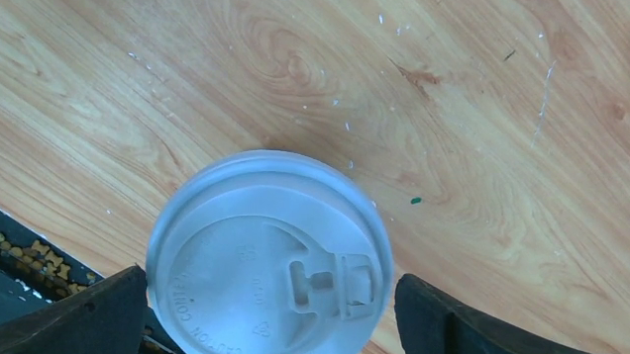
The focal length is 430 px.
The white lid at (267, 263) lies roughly 0.9 centimetres from the fingertips.
